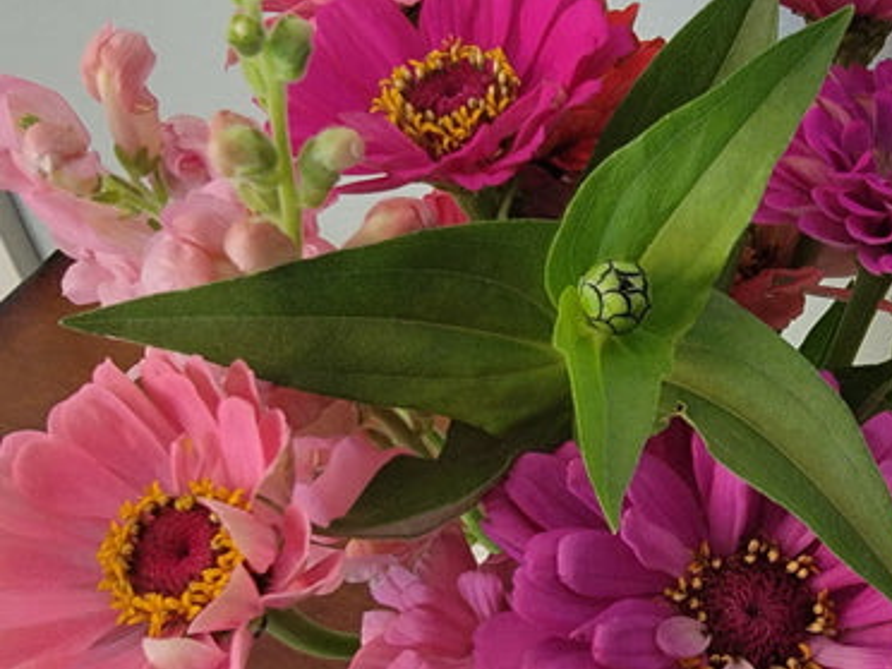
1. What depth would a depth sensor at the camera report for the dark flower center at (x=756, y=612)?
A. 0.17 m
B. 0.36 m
B
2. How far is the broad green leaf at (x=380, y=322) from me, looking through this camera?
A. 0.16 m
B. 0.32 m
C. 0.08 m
B
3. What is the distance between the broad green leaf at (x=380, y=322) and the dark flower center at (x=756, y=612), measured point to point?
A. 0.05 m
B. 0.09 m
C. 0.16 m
B
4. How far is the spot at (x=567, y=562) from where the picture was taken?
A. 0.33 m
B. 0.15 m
A
